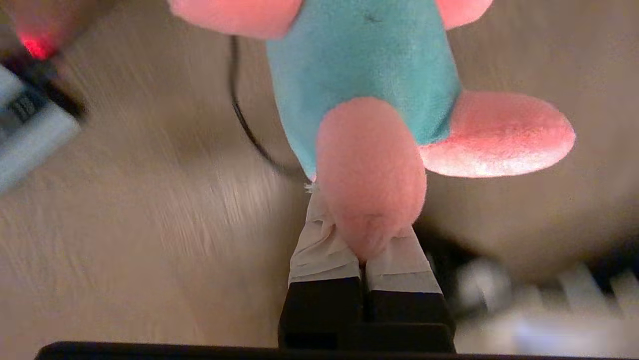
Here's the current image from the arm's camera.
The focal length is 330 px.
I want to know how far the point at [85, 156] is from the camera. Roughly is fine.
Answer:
52 cm from the camera.
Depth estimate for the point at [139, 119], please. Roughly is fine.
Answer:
Roughly 52 cm.
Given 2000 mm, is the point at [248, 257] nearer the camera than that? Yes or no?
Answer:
yes
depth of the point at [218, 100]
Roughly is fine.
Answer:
About 56 cm from the camera.
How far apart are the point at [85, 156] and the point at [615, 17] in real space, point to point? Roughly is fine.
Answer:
They're about 126 cm apart.
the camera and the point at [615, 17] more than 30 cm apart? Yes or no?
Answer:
yes
